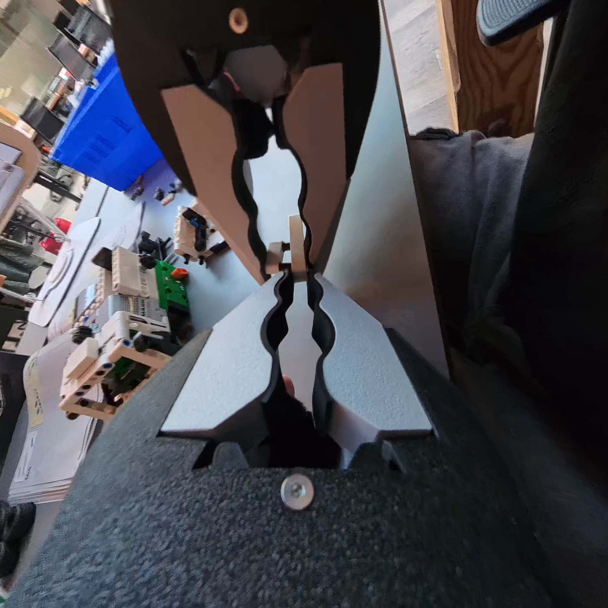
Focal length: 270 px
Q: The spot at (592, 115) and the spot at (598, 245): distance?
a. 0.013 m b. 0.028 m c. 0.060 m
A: c.
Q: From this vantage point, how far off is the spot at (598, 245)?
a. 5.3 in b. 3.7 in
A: a.
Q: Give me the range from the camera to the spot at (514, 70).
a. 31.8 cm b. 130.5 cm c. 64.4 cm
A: c.
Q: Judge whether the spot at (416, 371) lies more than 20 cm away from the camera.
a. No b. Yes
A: a.
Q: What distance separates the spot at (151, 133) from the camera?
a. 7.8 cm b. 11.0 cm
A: b.
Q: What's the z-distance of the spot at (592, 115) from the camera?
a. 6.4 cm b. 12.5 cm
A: b.
